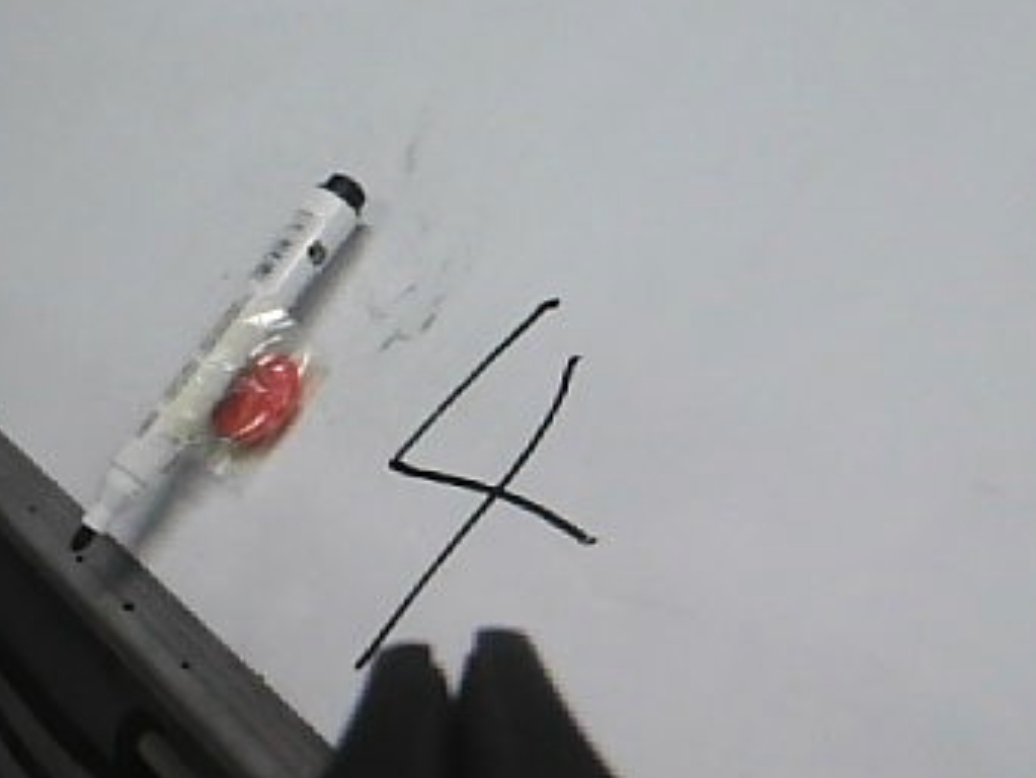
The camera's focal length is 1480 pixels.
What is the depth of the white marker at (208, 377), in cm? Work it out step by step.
Actual size ≈ 13.4 cm
Edges: (81, 550), (354, 181)
Size in pixels = √((354 - 81)² + (550 - 181)²) = 459 px
Distance from the camera = focal length · actual size / size in pixels = 1480 · 13.4 / 459 = 43.2 cm
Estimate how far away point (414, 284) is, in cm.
41.8
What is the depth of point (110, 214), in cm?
51.7
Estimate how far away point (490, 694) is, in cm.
10.0
